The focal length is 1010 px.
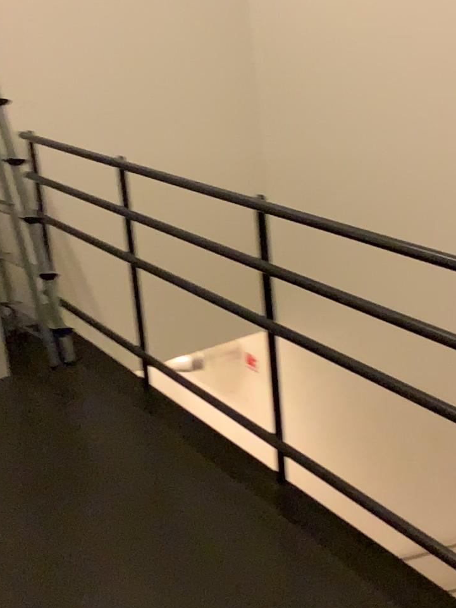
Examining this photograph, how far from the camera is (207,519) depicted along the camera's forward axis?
2950 millimetres

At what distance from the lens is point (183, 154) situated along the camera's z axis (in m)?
4.90

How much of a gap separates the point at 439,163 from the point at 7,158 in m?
1.69

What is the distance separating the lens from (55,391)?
13.0 ft

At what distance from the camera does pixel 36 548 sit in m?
2.88

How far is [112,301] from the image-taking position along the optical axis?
4.39 metres

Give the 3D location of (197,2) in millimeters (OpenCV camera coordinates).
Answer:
(-146, -1446, 4720)

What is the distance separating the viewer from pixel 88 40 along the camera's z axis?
4.48 metres

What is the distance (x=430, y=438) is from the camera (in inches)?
177

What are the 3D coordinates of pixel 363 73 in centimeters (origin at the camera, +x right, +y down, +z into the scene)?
(57, -97, 416)

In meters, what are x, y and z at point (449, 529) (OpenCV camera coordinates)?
(0.89, 0.90, 4.15)

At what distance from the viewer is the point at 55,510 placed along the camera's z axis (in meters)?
3.07

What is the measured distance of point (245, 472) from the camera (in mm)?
3192
